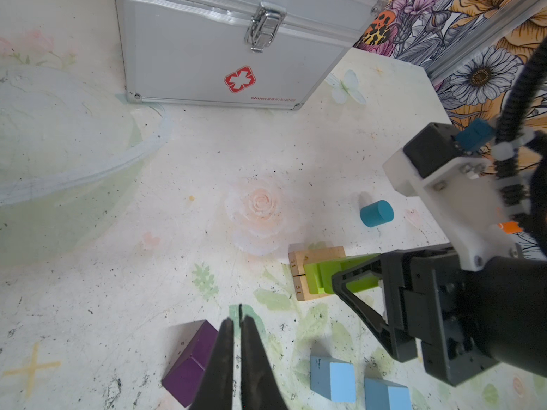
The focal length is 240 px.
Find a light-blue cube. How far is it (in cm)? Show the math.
Location: (333, 375)
Edges: (310, 378), (355, 378)
Size in the image = 355 - 310 = 45 px
Physical size: about 4.2 cm
Depth = focal length * physical size / size in the image = 240 * 4.2 / 45 = 22.4 cm
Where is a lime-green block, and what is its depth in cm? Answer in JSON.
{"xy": [319, 272], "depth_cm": 25.2}
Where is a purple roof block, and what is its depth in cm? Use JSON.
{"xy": [182, 379], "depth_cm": 19.3}
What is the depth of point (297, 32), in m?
0.247
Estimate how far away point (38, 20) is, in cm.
26.9
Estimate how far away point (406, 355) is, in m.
0.158
